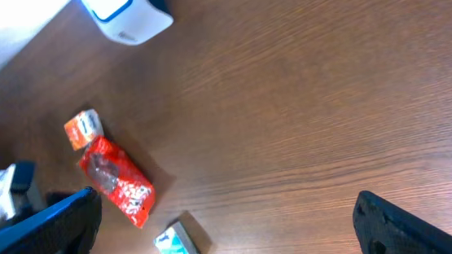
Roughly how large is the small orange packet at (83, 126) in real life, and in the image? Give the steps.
Actual size ≈ 5.6 cm
Opposite edges: (78, 114), (90, 142)
Apparent size = √((90 − 78)² + (142 − 114)²) = 30 px
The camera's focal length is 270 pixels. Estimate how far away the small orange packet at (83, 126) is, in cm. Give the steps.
Distance from the camera = focal length × actual size ÷ apparent size = 270 × 5.6 ÷ 30 = 50.4 cm
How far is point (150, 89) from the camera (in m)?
0.42
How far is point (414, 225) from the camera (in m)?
0.07
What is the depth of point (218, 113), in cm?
37.1
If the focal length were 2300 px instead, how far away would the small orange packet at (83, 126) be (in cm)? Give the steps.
Distance from the camera = focal length × actual size ÷ apparent size = 2300 × 5.6 ÷ 30 = 429.3 cm
